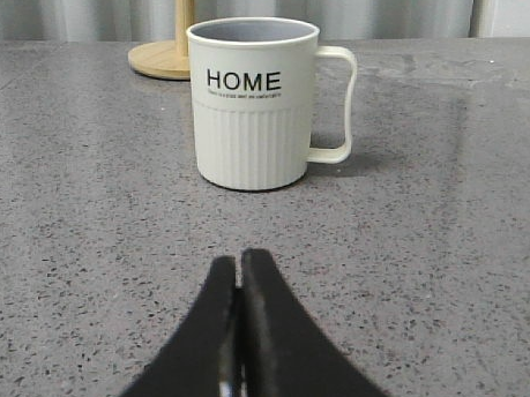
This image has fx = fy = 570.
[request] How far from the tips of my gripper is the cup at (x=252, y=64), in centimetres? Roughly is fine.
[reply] Roughly 23 cm.
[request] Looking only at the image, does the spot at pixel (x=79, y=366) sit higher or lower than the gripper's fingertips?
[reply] The spot at pixel (x=79, y=366) is lower in the image.
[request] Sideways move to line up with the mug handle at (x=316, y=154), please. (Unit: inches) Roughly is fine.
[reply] Approximately 2 in right.
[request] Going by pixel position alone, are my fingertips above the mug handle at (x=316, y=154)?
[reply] No.
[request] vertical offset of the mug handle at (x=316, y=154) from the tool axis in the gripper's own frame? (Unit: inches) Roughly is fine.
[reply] The gripper should go 3 in down.
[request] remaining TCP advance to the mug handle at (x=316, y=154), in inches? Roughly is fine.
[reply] Close to 10 in.
